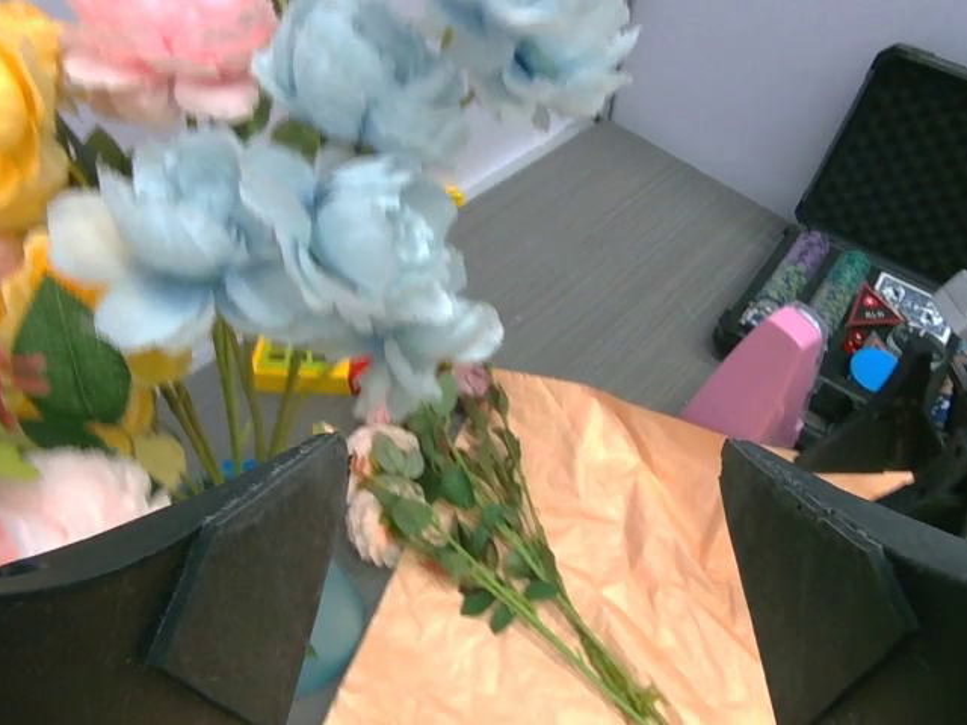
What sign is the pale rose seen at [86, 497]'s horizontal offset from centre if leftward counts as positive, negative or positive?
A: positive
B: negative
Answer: A: positive
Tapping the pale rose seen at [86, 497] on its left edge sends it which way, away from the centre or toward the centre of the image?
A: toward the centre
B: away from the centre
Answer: A: toward the centre
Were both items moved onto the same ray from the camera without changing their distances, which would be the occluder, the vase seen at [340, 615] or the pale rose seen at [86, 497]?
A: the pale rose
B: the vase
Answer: A: the pale rose
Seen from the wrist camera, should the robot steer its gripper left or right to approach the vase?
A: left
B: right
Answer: A: left
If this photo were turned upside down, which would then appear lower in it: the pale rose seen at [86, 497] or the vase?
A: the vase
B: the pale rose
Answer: B: the pale rose
